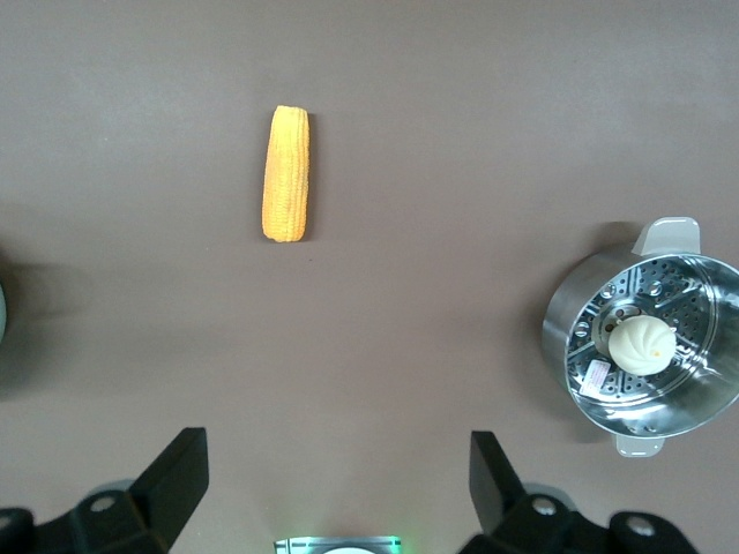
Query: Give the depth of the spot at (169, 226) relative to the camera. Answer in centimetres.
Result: Its depth is about 56.2 cm.
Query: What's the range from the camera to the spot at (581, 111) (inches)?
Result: Approximately 20.8 in.
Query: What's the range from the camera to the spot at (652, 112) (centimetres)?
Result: It's 52.9 cm away.
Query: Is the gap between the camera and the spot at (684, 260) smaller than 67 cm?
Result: Yes
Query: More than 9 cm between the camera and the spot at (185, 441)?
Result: Yes
